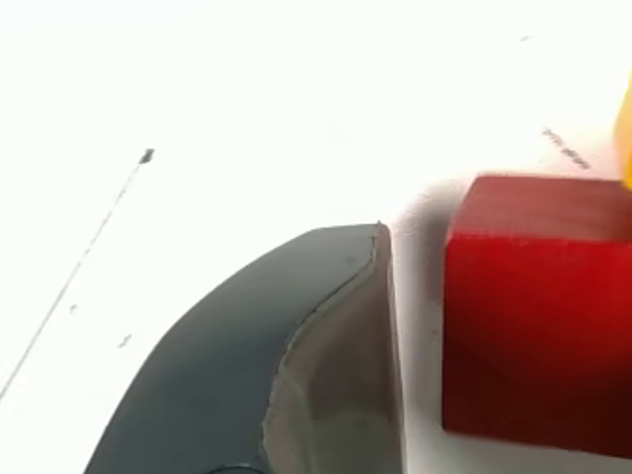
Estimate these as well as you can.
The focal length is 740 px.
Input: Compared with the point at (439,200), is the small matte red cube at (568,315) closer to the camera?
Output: yes
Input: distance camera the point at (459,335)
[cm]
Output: 12.1 cm
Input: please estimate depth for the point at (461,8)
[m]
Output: 0.146 m
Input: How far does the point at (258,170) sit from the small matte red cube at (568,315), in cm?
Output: 8.4 cm
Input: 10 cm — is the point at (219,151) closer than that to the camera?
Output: no
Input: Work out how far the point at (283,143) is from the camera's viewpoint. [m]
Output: 0.168 m
